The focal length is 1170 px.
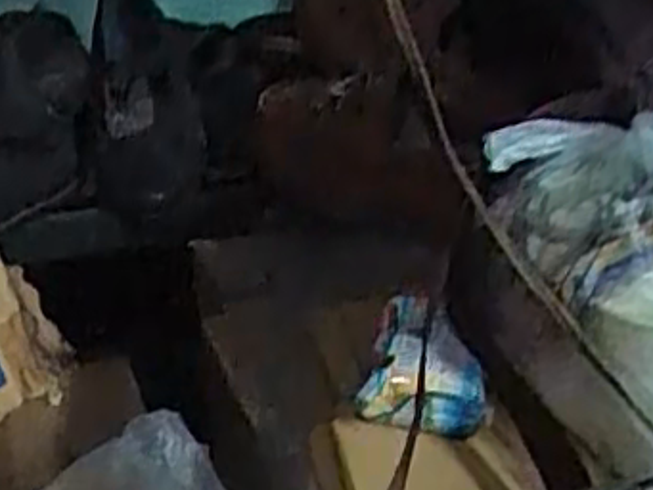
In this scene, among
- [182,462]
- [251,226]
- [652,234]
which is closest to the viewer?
[652,234]

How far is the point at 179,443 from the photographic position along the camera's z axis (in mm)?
492

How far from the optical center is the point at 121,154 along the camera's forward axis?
836 mm

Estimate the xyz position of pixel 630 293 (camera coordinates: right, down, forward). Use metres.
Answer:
(0.115, 0.019, 0.448)

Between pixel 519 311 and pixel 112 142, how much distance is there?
1.441ft

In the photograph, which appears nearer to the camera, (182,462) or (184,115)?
(182,462)

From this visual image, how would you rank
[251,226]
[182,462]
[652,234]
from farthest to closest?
[251,226] → [182,462] → [652,234]

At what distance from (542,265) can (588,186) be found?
0.117 feet

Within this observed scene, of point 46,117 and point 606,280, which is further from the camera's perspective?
point 46,117

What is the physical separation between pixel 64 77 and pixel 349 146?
22.8cm

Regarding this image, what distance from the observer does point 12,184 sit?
30.59 inches

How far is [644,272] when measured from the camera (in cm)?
44.4

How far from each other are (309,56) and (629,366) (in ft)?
1.260

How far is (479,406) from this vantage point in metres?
0.501

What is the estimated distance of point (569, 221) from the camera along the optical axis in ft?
1.489

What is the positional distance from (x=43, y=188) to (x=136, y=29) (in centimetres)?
19.3

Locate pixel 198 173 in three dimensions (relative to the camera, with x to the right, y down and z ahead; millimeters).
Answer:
(-90, -50, 825)

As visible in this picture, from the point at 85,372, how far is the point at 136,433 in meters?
0.260

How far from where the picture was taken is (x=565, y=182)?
0.462 metres

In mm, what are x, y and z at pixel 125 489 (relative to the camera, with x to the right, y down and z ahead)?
(-83, 101, 479)

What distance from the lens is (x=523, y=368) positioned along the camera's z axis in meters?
0.483

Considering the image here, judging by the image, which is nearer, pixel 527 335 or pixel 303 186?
pixel 527 335

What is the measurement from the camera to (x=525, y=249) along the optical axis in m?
0.469
